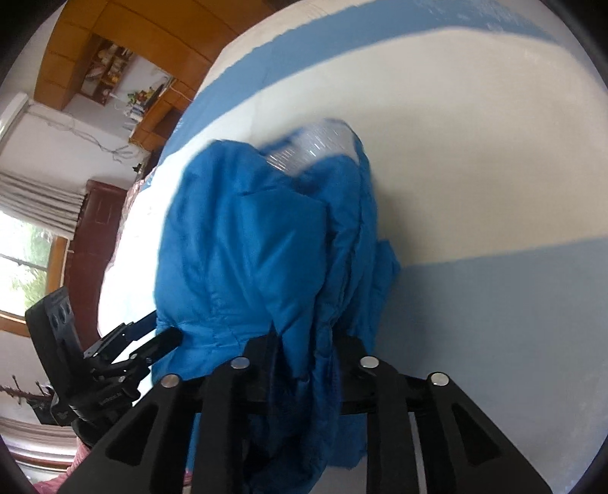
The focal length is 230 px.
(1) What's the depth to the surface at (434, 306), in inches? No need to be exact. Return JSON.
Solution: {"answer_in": 6}
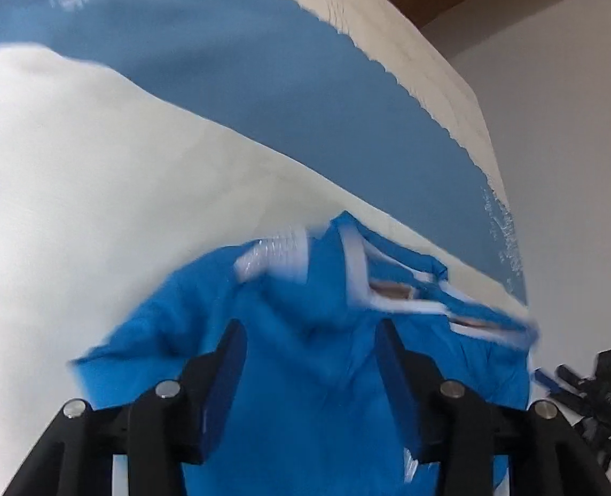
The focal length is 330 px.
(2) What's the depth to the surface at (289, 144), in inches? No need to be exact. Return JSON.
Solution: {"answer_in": 11}
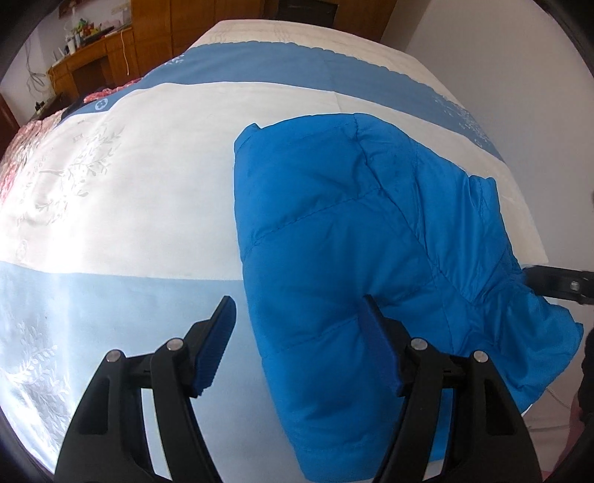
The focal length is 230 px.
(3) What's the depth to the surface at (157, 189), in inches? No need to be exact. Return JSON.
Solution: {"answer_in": 7}
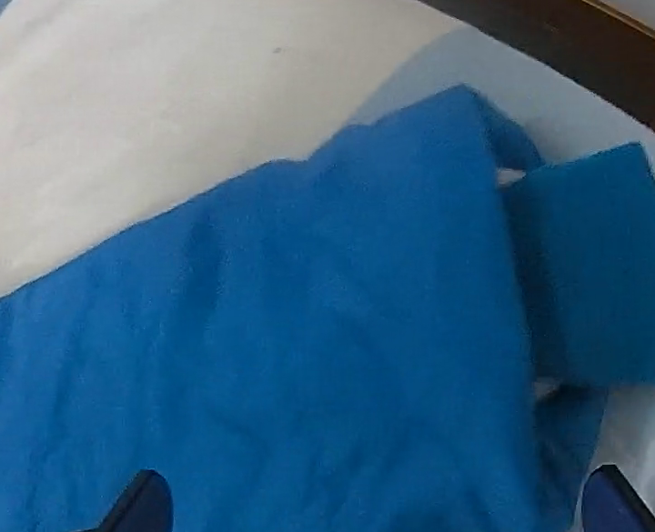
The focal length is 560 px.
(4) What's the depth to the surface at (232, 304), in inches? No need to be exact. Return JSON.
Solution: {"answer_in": 6}
